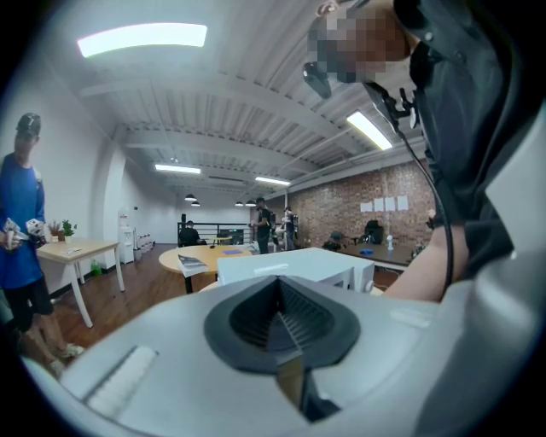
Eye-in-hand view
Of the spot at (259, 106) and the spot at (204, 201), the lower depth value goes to the spot at (259, 106).
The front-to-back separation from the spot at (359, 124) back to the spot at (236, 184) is 11.8 feet.
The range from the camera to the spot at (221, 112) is 5.7 feet.
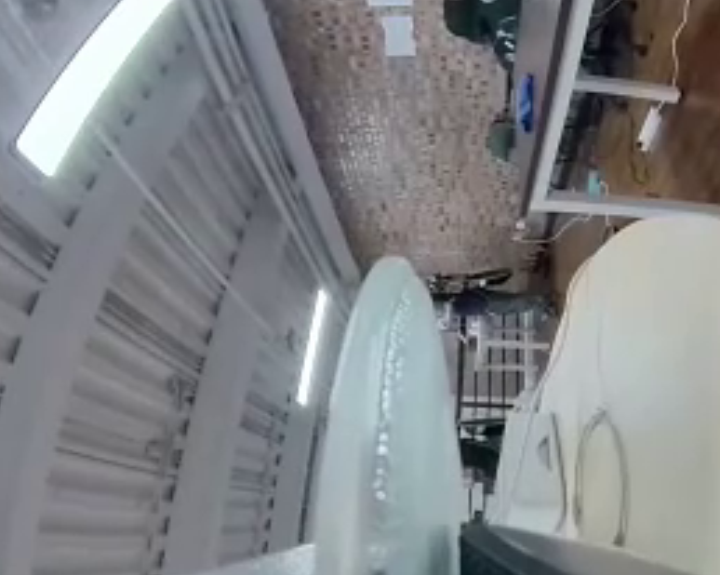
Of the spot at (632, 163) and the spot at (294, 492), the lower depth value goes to the spot at (632, 163).
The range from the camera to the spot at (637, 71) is 5.7 feet.
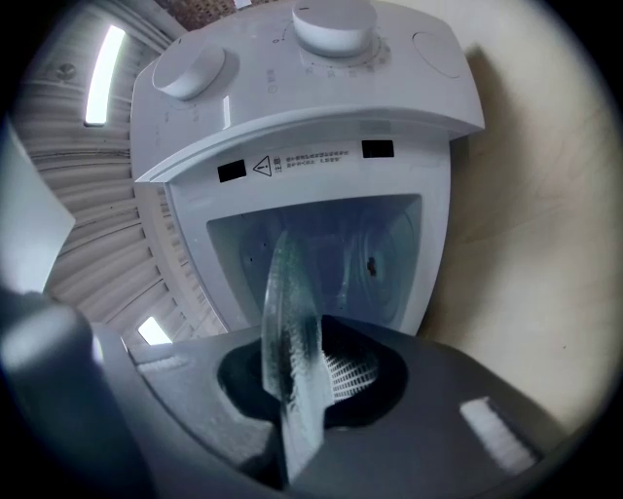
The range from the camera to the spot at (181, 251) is 5.4 feet.
